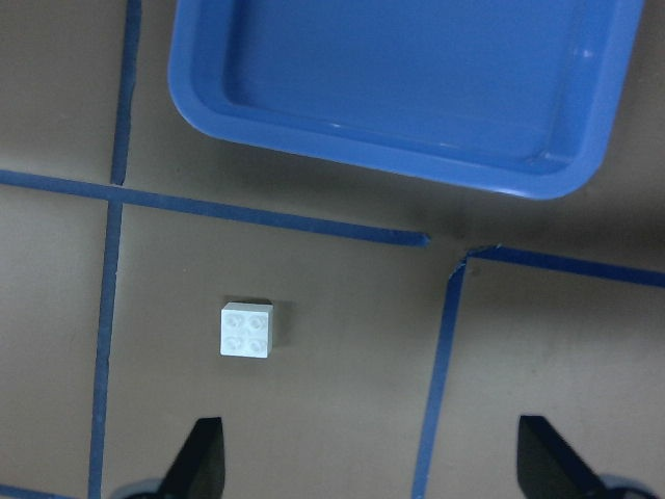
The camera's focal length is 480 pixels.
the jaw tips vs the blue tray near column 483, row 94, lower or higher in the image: lower
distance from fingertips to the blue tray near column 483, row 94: 23.4 centimeters
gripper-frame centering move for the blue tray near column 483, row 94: right 8.4 centimeters / up 14.3 centimeters
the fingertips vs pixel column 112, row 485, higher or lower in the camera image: higher
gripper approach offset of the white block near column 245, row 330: 17.1 centimeters
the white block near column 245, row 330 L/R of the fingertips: left
